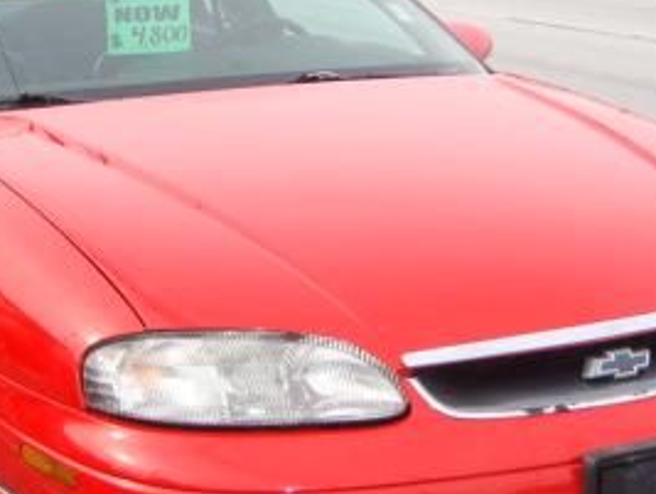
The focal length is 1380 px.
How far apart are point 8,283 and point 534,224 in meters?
1.02

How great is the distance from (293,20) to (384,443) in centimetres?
197

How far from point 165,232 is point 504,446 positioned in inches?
29.6

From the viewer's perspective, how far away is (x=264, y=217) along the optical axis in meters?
2.68

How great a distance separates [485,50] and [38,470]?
7.63 feet

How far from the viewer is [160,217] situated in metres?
2.66

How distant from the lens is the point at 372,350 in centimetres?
238

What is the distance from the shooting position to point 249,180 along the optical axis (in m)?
2.85

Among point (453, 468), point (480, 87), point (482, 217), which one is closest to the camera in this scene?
point (453, 468)

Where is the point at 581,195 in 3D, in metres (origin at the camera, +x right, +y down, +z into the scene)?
(0.53, -0.11, 2.91)

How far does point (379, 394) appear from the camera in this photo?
93.0 inches

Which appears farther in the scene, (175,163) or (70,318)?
(175,163)

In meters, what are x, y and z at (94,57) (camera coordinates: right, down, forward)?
(-0.61, -0.49, 3.62)

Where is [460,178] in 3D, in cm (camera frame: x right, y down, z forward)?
(28, -15, 295)

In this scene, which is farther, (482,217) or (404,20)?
(404,20)

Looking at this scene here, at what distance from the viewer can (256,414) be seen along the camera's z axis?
235 cm

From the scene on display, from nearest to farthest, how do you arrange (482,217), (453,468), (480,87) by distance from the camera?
(453,468) < (482,217) < (480,87)

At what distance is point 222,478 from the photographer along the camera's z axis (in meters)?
2.29

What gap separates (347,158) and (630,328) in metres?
0.79

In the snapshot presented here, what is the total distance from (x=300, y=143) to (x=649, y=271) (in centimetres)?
86

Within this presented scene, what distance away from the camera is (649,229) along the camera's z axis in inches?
110

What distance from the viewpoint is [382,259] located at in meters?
2.56

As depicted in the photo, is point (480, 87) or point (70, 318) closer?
point (70, 318)
